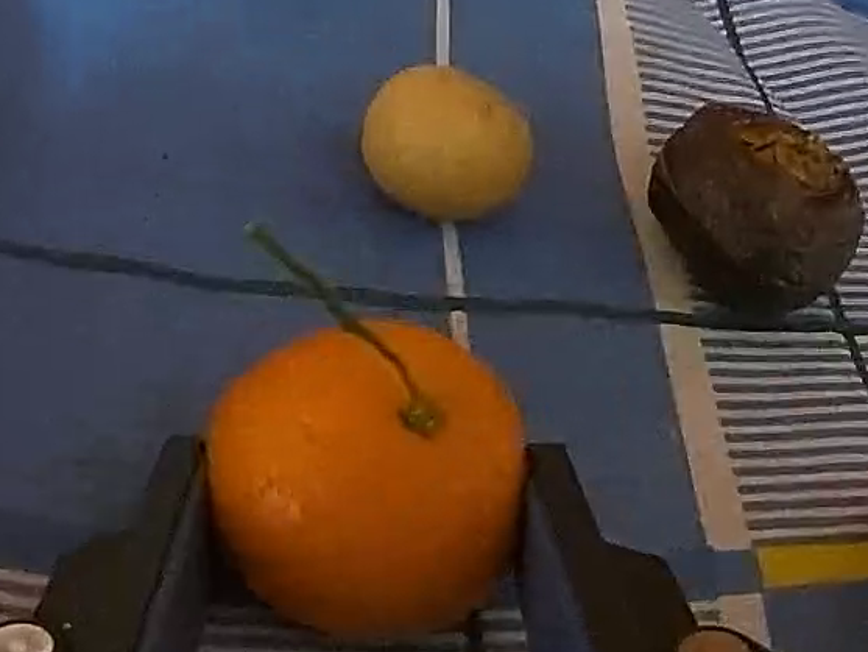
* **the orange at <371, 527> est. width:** 0.037m.
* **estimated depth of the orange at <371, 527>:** 0.101m.
